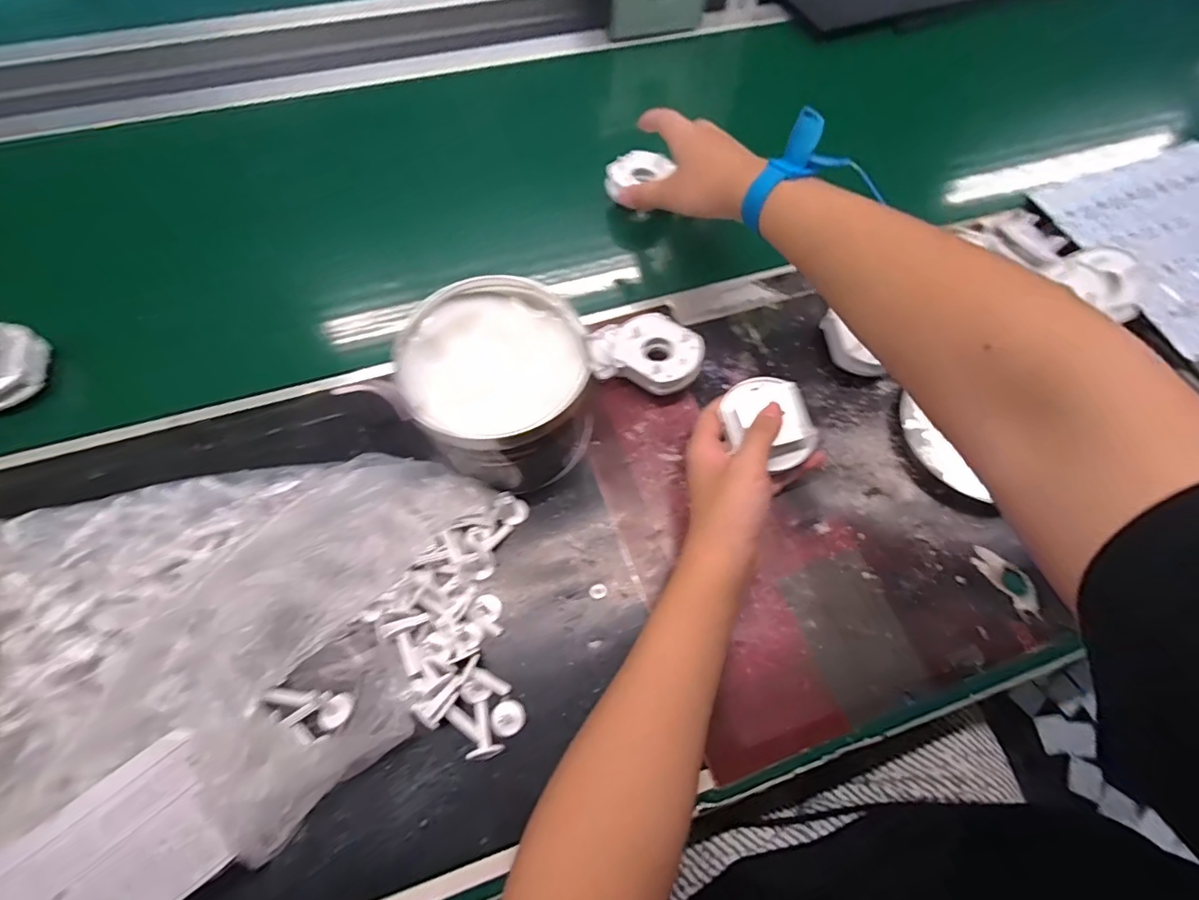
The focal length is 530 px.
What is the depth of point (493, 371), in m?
0.354
